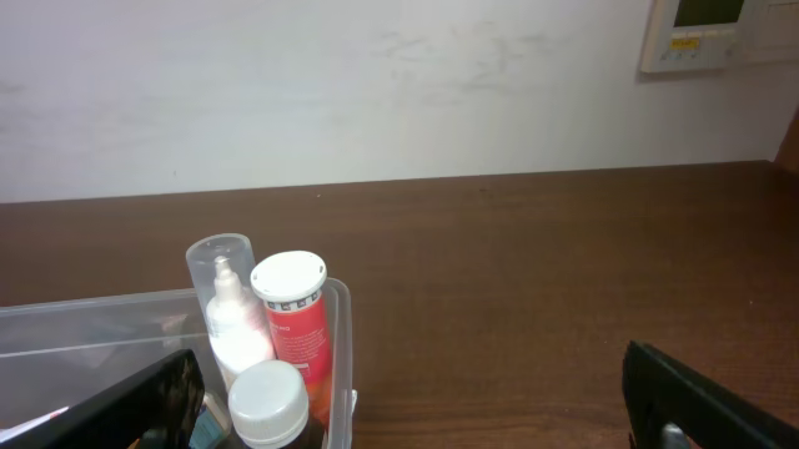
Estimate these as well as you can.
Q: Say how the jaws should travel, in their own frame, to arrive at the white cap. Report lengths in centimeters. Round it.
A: 5 centimeters to the left, 6 centimeters down, 4 centimeters forward
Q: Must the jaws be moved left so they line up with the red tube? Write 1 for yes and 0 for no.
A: 1
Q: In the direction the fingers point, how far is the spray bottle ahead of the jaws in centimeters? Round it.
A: approx. 9 centimeters
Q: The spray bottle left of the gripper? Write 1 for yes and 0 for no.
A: 1
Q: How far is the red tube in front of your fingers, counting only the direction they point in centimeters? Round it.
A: approx. 8 centimeters
